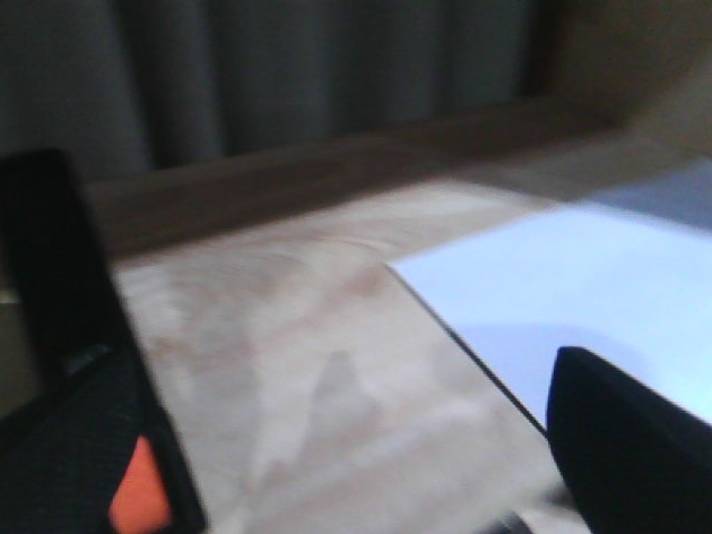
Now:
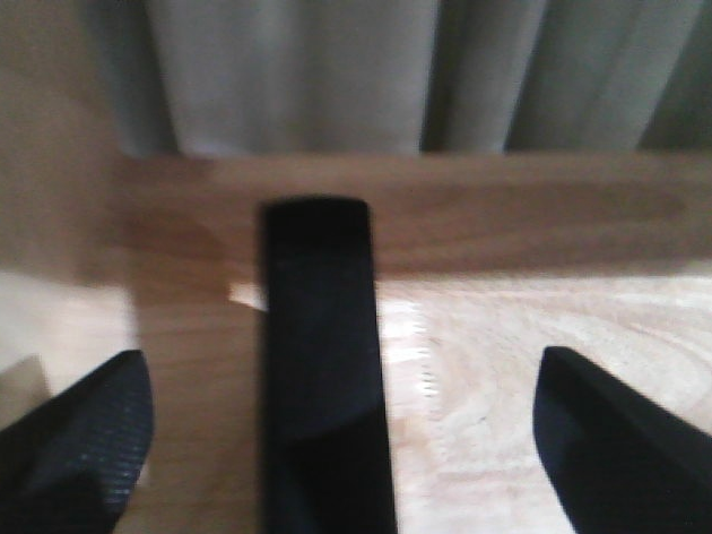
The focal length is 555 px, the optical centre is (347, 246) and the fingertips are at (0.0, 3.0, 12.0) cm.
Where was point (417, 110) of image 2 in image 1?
[135, 142]
